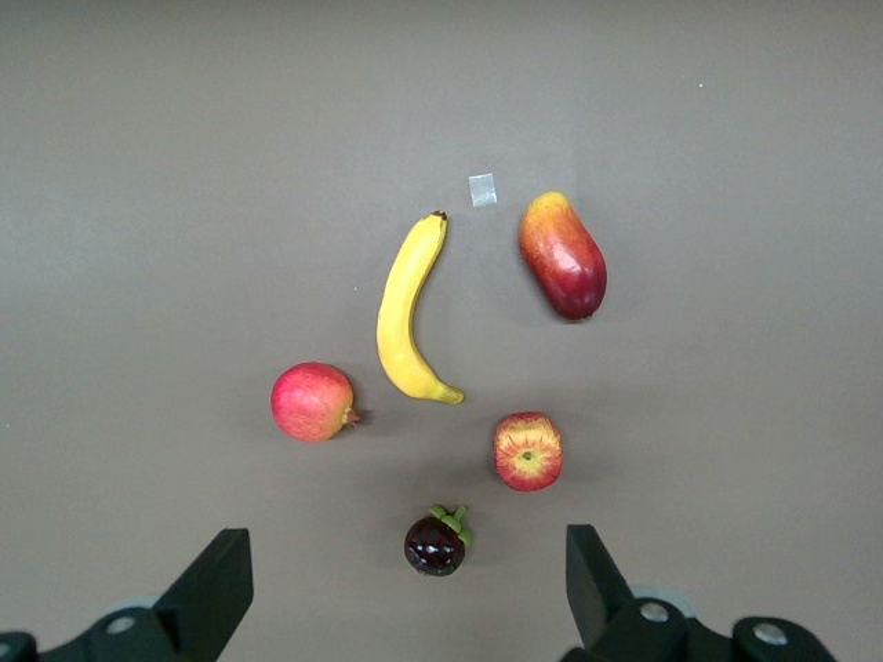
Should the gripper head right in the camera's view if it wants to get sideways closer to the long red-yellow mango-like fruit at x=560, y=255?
Yes
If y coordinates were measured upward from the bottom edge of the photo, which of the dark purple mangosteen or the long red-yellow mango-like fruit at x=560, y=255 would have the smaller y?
The dark purple mangosteen
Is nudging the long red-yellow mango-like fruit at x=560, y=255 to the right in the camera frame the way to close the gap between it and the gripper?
No
